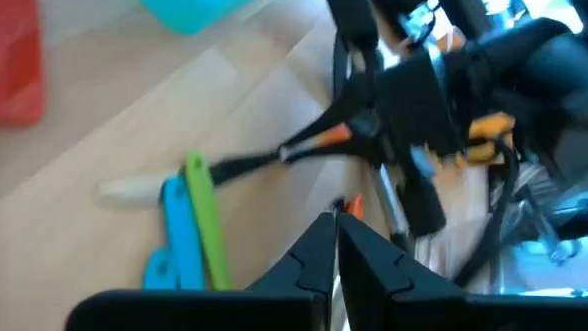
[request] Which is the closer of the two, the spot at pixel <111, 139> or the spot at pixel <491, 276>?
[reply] the spot at pixel <111, 139>
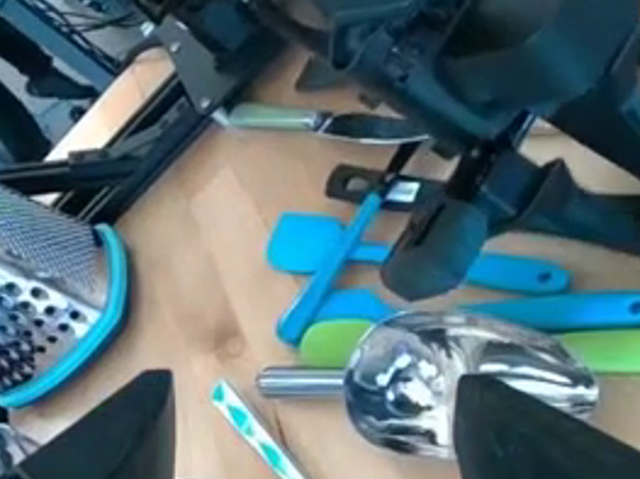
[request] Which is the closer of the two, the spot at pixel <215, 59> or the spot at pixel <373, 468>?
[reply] the spot at pixel <373, 468>
